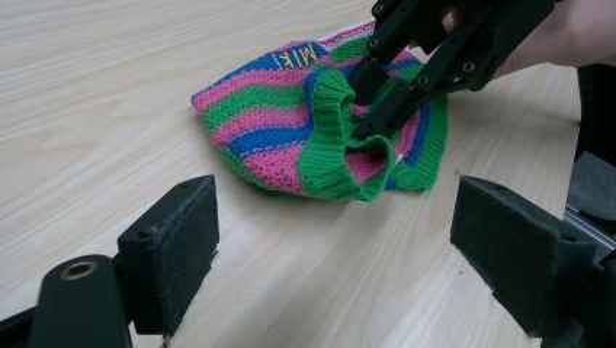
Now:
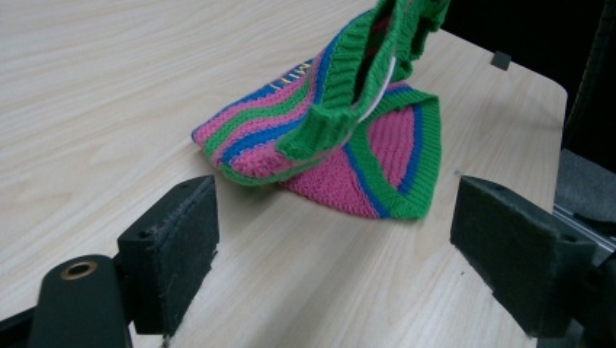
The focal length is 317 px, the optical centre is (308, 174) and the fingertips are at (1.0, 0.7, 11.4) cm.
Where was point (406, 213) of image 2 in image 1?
[412, 184]
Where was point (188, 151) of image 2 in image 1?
[187, 113]
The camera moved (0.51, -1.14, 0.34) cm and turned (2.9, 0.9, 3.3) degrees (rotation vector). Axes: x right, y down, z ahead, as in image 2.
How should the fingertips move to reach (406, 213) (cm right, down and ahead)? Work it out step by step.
Same point in image 1: (412, 184)
Lens distortion: small
With the camera's turn undone = (412, 184) rotated by (-2.9, -0.9, -3.3) degrees = (408, 194)
Shift in y = 194 − 213 = -19 px
Pixels from centre = 194 − 174 = 20 px
Depth = (focal length × move down − pixels from centre × move ahead) / shift = (317 × (-1.14) − 20 × 0.34) / (-19) = (-361.38 − 6.8) / (-19) = -368.18 / (-19) = 19.4 cm
Right of the camera = (x − centre x) × depth / focal length = (406 − 308) × 19.4 / 317 = 6.0 cm
Down from the camera = (y − centre y) × depth / focal length = (213 − 174) × 19.4 / 317 = 2.4 cm
From the fingertips = (right, down, depth) − fingertips = (6.0, 2.4, 19.4) − (1.0, 0.7, 11.4) = (5.0, 1.7, 8.0) cm
Is that point where the fingertips would close? no
